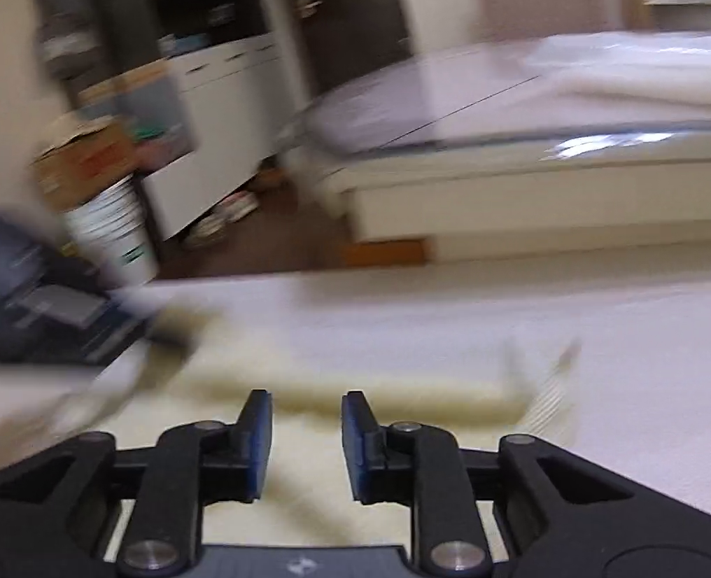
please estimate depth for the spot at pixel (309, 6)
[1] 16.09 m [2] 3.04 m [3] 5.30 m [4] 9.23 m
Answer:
[2]
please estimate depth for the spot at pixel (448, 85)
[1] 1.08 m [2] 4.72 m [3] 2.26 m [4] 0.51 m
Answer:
[4]
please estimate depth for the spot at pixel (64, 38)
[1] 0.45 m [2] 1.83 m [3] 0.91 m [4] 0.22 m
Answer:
[2]
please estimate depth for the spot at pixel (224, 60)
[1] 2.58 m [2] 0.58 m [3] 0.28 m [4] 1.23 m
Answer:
[1]
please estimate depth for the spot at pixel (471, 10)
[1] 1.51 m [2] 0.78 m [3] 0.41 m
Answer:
[1]
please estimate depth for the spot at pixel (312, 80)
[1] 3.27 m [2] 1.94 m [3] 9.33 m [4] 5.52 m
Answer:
[1]
